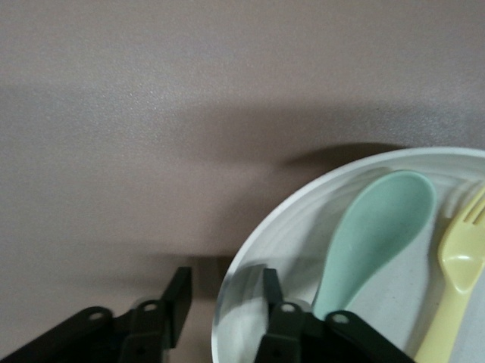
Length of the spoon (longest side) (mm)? approximately 69 millimeters
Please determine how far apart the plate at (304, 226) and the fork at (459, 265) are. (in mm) approximately 81 millimeters
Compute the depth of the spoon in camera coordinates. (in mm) approximately 142 millimeters
